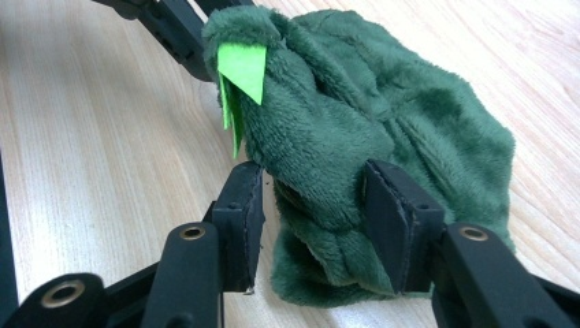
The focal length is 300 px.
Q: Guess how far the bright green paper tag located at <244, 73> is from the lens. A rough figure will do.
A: 10 centimetres
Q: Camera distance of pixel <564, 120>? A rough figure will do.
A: 20 centimetres
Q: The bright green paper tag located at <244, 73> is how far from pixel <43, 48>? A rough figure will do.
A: 20 centimetres
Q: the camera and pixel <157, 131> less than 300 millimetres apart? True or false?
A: true
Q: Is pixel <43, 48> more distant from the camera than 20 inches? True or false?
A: false
